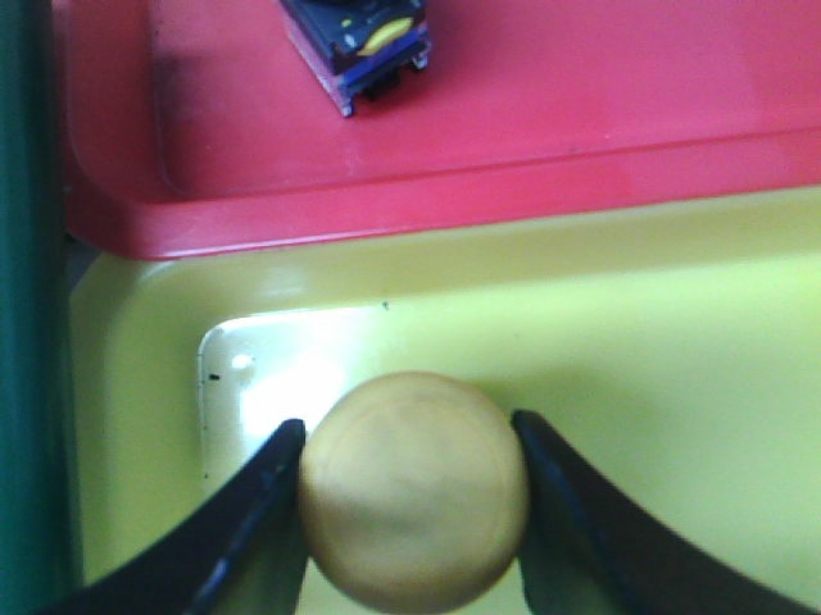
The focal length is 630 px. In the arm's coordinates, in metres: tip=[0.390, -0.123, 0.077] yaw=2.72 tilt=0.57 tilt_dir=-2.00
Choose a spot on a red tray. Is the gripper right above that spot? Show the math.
Red tray: pixel (552, 108)
Going straight down, the gripper lands at: (422, 465)
Error right in the image ≈ 0.043 m
Error up in the image ≈ 0.100 m
Image right, in the arm's axes = (cos(yaw), sin(yaw)) = (cos(2.72), sin(2.72)) = (-0.912, 0.409)
Image up, in the arm's axes = (-sin(yaw), cos(yaw)) = (-0.409, -0.912)
Move = error right * image right + error up * image up = 0.043 * (-0.912, 0.409) + 0.100 * (-0.409, -0.912) = (-0.080, -0.074) m
Target = tip + move = (0.390, -0.123) + (-0.080, -0.074) = (0.310, -0.197) m
Distance to move = sqrt((-0.080)^2 + (-0.074)^2) = 0.109 m
Lined up (within 0.02 m)? 0.109 >= 0.02, so no
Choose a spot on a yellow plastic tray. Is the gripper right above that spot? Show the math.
Yellow plastic tray: pixel (657, 327)
Going straight down, the gripper lands at: (422, 465)
Error right in the image ≈ 0.069 m
Error up in the image ≈ 0.033 m
Image right, in the arm's axes = (cos(yaw), sin(yaw)) = (cos(2.72), sin(2.72)) = (-0.912, 0.409)
Image up, in the arm's axes = (-sin(yaw), cos(yaw)) = (-0.409, -0.912)
Move = error right * image right + error up * image up = 0.069 * (-0.912, 0.409) + 0.033 * (-0.409, -0.912) = (-0.076, -0.002) m
Target = tip + move = (0.390, -0.123) + (-0.076, -0.002) = (0.314, -0.125) m
Distance to move = sqrt((-0.076)^2 + (-0.002)^2) = 0.076 m
Lined up (within 0.02 m)? 0.076 >= 0.02, so no
